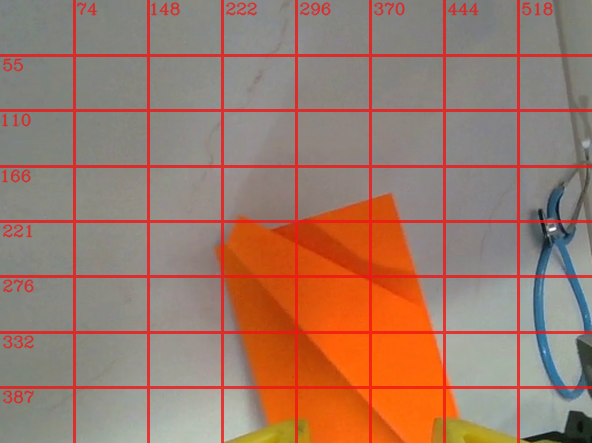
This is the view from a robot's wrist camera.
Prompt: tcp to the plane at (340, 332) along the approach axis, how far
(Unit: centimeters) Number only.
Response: 11.5

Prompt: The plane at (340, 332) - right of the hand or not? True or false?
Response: False

